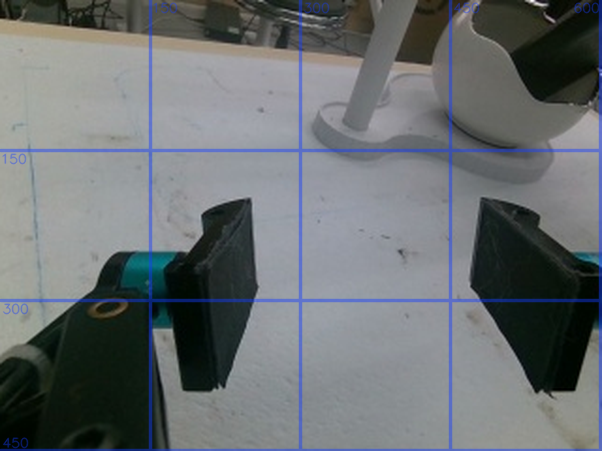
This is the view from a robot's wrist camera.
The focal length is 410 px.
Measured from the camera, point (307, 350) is 6.7 in away.
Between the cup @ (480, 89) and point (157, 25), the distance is 79.7 in.
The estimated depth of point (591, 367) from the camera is 8.0 in.
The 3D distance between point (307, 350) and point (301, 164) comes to 5.3 in.
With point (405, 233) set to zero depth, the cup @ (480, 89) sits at 2.3 in.
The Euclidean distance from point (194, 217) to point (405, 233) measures 4.8 in.
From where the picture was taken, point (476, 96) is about 12.2 in away.
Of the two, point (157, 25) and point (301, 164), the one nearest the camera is point (301, 164).
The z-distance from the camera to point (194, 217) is 8.4 in.
